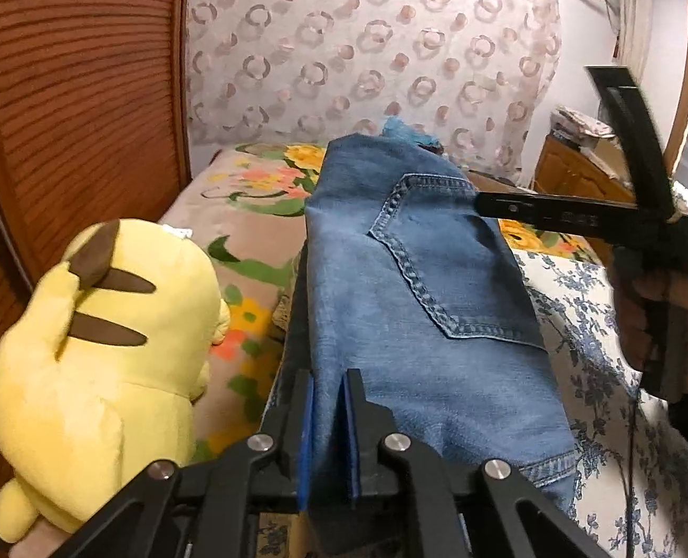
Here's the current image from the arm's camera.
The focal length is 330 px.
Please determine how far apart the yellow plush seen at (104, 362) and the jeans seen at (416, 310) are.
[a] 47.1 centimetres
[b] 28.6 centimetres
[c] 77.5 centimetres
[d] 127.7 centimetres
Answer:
[b] 28.6 centimetres
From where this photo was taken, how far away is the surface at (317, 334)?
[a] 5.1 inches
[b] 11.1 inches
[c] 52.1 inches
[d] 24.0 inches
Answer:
[a] 5.1 inches
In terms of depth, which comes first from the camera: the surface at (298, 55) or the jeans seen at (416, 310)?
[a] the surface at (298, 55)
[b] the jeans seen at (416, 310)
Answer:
[b] the jeans seen at (416, 310)
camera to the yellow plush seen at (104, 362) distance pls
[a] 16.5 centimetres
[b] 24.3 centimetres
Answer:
[b] 24.3 centimetres
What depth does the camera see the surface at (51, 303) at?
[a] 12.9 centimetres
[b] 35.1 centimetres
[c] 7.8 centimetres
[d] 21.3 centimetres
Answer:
[d] 21.3 centimetres
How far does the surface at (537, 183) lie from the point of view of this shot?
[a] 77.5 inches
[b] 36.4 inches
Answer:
[a] 77.5 inches
